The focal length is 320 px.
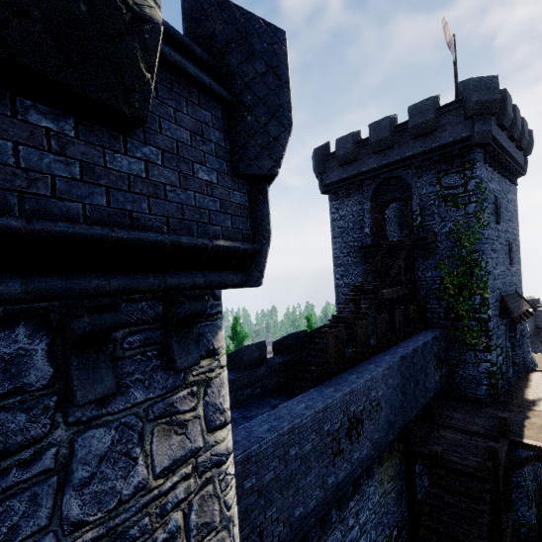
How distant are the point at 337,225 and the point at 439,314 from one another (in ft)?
30.5

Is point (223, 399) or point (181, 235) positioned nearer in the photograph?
point (181, 235)

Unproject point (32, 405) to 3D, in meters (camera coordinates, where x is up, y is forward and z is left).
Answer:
(-1.00, 2.29, 1.77)

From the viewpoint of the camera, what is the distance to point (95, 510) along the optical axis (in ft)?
8.46

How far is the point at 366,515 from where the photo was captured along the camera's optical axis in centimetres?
1089

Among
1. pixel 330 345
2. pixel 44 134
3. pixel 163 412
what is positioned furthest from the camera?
pixel 330 345

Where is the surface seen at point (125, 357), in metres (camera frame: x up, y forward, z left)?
(-0.82, 2.94, 1.38)

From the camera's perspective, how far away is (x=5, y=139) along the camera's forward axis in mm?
1921

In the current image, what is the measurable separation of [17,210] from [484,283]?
1991 centimetres

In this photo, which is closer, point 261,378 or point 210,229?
point 210,229

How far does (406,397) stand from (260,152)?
506 inches

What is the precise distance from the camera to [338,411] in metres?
9.08

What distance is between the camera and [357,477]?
976 centimetres

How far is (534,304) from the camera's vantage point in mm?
48450

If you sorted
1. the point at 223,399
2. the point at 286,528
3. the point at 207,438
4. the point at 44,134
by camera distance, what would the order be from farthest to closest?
the point at 286,528, the point at 223,399, the point at 207,438, the point at 44,134

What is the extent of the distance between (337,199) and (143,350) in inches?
873

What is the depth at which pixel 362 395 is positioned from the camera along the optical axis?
1022 cm

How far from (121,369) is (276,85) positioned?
3634mm

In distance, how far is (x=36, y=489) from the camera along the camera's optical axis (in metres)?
2.25

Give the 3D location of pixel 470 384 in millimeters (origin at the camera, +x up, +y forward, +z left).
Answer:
(-6375, 17521, -11167)

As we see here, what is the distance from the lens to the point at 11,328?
2.23 meters

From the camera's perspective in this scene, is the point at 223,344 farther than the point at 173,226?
Yes

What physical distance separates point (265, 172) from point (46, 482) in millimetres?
3576
